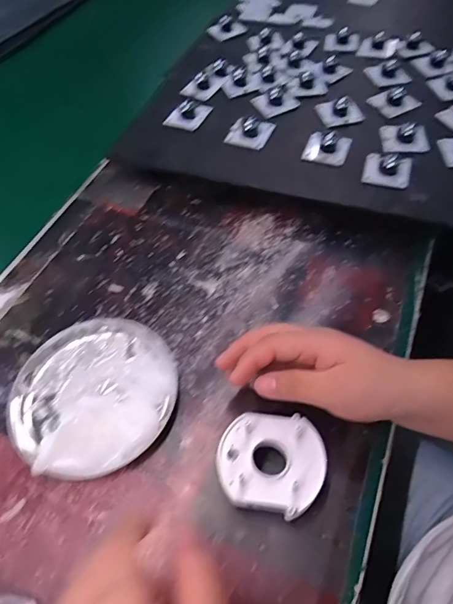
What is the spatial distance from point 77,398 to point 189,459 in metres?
0.102

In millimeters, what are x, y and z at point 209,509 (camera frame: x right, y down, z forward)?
(-12, 144, 294)

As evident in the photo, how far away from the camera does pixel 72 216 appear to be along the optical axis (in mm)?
473

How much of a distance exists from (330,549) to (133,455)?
14.8 centimetres

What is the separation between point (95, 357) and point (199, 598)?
22.0 cm

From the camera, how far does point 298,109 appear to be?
0.518 meters

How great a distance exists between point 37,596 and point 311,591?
0.173 m

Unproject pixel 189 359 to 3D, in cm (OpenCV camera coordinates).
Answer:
(-3.2, 4.9, 36.4)

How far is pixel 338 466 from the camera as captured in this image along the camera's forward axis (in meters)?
0.306

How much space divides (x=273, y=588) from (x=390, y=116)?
0.487 m

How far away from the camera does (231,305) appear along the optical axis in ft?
1.283

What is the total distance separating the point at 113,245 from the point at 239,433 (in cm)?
24.5

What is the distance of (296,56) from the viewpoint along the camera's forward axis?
0.554 m

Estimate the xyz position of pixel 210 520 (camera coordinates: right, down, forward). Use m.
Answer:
(-0.011, 0.149, 0.290)

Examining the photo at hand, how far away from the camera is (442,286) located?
0.951m

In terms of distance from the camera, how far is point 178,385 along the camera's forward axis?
1.139 ft

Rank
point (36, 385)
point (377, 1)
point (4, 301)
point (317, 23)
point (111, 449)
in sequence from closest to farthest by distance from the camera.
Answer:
point (111, 449), point (36, 385), point (4, 301), point (317, 23), point (377, 1)

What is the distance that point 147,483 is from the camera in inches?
12.06

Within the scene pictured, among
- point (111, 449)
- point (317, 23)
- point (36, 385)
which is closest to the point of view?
point (111, 449)

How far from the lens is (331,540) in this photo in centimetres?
28.1

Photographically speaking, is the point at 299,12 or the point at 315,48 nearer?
the point at 315,48

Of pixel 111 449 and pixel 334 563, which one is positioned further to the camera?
pixel 111 449
